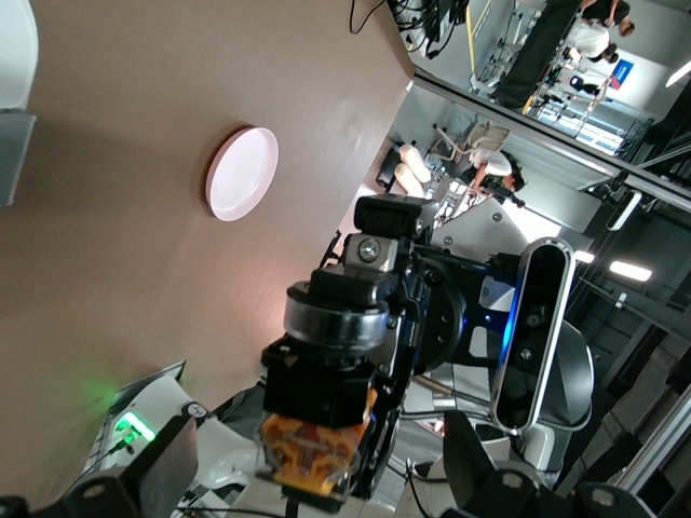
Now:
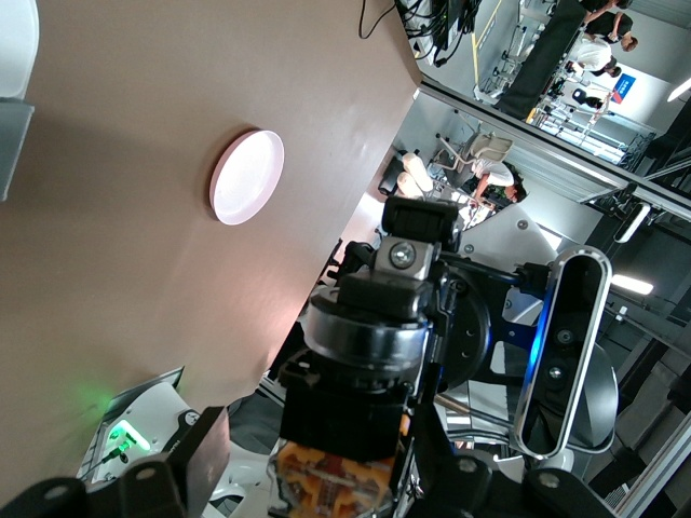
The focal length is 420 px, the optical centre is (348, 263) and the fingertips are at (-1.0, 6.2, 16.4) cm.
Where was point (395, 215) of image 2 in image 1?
[365, 214]
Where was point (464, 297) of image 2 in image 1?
[439, 286]
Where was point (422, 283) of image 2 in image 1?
[386, 274]
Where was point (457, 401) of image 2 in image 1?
[442, 385]
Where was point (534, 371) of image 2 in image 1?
[507, 353]
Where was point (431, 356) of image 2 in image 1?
[408, 341]
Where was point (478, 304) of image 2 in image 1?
[452, 293]
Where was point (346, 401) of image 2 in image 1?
[318, 377]
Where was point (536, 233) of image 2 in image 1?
[509, 225]
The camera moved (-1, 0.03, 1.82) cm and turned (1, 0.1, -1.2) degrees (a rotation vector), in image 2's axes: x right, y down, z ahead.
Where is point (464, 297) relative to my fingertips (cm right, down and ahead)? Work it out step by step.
Same point in image 1: (439, 286)
Lens distortion: small
With the camera's turn undone = (439, 286) rotated by (-1, -0.1, 1.2) degrees = (438, 295)
Parallax in x = 438 - 464 = -26 px
Pixels from centre = 438 - 348 = 90 px
Depth = (focal length × move right - pixels from centre × move ahead) / parallax = (420 × (-1) - 90 × 1.82) / (-26) = (-420 - 163.8) / (-26) = -583.8 / (-26) = 22.5 cm
Right of the camera = (x - centre x) × depth / focal length = (464 - 348) × 22.5 / 420 = 6.2 cm
Down from the camera = (y - centre y) × depth / focal length = (297 - 263) × 22.5 / 420 = 1.8 cm
Offset = (right, down, depth) - fingertips = (6.2, 1.8, 22.5) - (-1.0, 6.2, 16.4) = (7.2, -4.4, 6.1) cm
If I closed now, would that point be between the fingertips? no
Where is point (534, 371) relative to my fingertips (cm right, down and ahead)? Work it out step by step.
Same point in image 1: (507, 353)
Lens distortion: small
With the camera's turn undone = (507, 353) rotated by (-1, -0.1, 1.2) degrees = (505, 364)
Parallax in x = 505 - 534 = -29 px
Pixels from centre = 505 - 348 = 157 px
Depth = (focal length × move right - pixels from centre × move ahead) / parallax = (420 × (-1) - 157 × 1.82) / (-29) = (-420 - 285.74) / (-29) = -705.74 / (-29) = 24.3 cm
Right of the camera = (x - centre x) × depth / focal length = (534 - 348) × 24.3 / 420 = 10.8 cm
Down from the camera = (y - centre y) × depth / focal length = (371 - 263) × 24.3 / 420 = 6.2 cm
Offset = (right, down, depth) - fingertips = (10.8, 6.2, 24.3) - (-1.0, 6.2, 16.4) = (11.8, 0.0, 7.9) cm
If I closed now, would that point be between the fingertips? no
